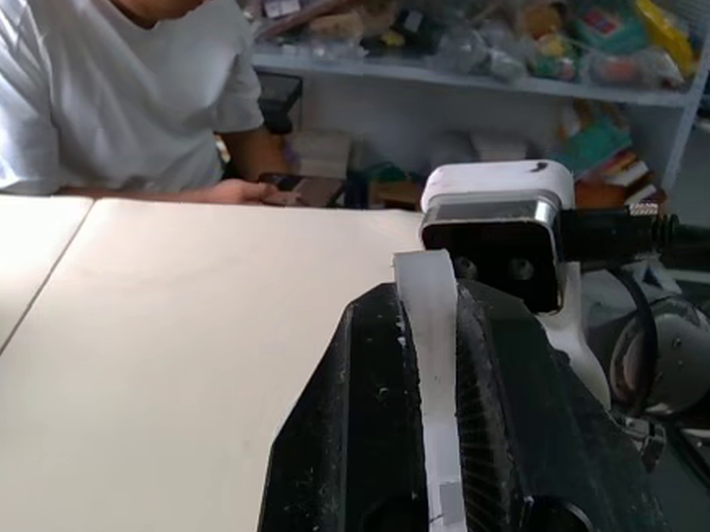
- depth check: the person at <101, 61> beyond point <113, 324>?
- Yes
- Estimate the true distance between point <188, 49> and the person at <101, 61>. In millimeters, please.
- 130 millimeters
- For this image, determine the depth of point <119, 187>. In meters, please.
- 0.938 meters
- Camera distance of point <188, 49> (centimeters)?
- 92.5 centimeters
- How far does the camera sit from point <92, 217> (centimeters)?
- 66.2 centimeters
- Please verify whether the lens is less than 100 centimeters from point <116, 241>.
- Yes
